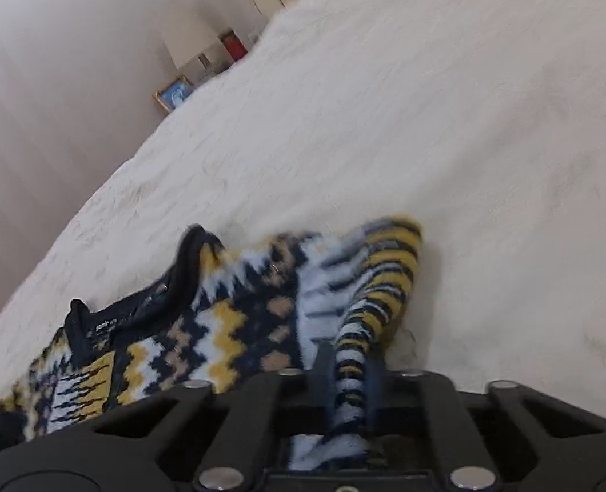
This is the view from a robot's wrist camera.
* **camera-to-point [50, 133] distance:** 1255 mm
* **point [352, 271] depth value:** 166 mm
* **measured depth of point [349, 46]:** 486 mm
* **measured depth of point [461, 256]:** 149 mm
